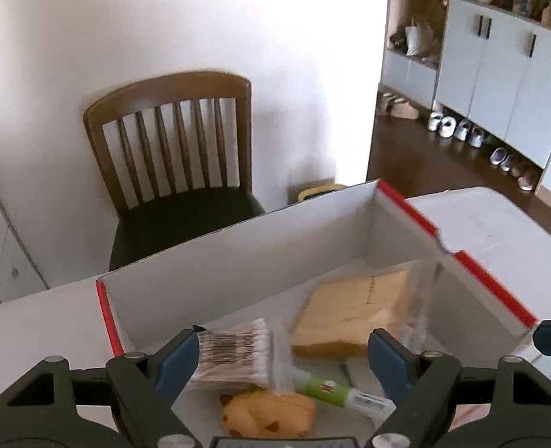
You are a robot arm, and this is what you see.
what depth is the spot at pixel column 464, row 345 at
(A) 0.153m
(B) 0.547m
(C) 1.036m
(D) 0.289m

(D) 0.289m

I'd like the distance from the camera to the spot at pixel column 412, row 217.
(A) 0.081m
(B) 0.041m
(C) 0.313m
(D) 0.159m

(C) 0.313m

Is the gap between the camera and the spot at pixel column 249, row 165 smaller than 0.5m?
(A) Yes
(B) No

(B) No

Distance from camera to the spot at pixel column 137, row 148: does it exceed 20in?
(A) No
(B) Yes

(B) Yes

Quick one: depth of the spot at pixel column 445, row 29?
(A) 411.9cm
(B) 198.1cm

(B) 198.1cm

